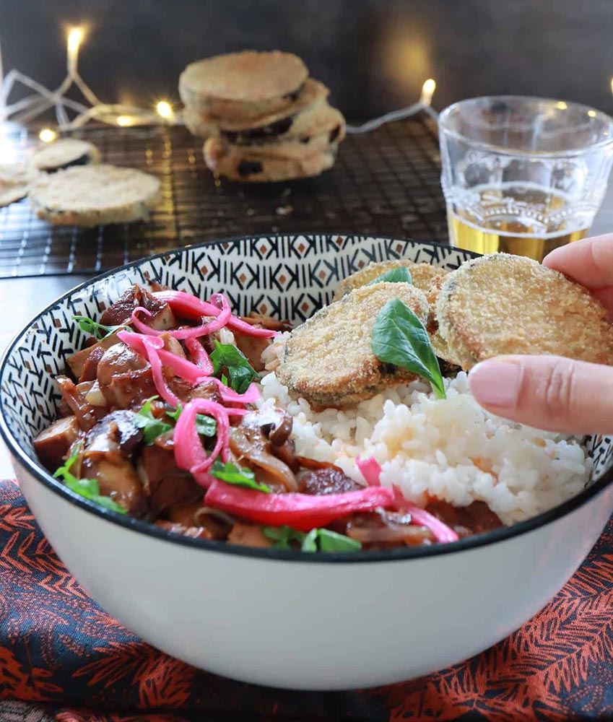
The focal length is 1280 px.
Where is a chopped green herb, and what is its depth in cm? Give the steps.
Position in the image: (406, 344)
Edge pixels: (380, 310), (445, 397)
Span in the image = √((445 - 380)² + (397 - 310)²) = 109 px
Physical span ≈ 3.0 cm
Distance from the camera = focal length · physical span / span in the image = 1280 · 3.0 / 109 = 35.2 cm
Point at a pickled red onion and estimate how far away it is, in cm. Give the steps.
Position in the image: (294, 504)
Edge pixels: (204, 501), (392, 502)
Span in the image = √((392 - 204)² + (502 - 501)²) = 188 px
Physical span ≈ 4.6 cm
Distance from the camera = focal length · physical span / span in the image = 1280 · 4.6 / 188 = 31.3 cm
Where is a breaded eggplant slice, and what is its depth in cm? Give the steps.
Position in the image: (346, 349)
Edge pixels: (294, 395), (414, 286)
Span in the image = √((414 - 294)² + (395 - 286)²) = 162 px
Physical span ≈ 4.7 cm
Distance from the camera = focal length · physical span / span in the image = 1280 · 4.7 / 162 = 37.1 cm
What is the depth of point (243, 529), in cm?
31.1
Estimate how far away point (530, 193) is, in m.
0.549
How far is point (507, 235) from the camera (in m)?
0.521
